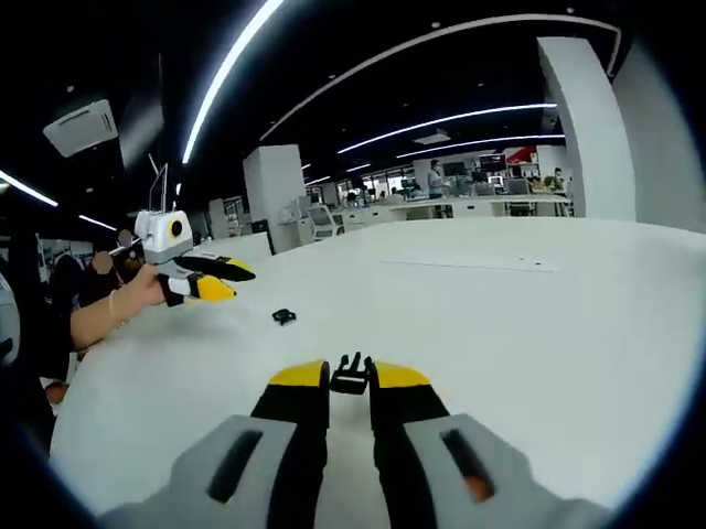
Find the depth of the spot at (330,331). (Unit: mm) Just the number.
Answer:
279
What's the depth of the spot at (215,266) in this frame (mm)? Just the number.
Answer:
308
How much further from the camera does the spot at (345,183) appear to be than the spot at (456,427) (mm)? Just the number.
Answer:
5237
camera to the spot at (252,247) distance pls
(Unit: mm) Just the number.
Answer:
2078
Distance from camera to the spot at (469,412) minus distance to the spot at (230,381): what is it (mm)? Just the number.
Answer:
-61
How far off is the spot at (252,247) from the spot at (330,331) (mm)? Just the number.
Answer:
2045
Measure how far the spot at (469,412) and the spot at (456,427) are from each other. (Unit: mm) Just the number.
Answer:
89
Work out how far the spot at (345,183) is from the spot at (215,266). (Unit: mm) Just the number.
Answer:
5379
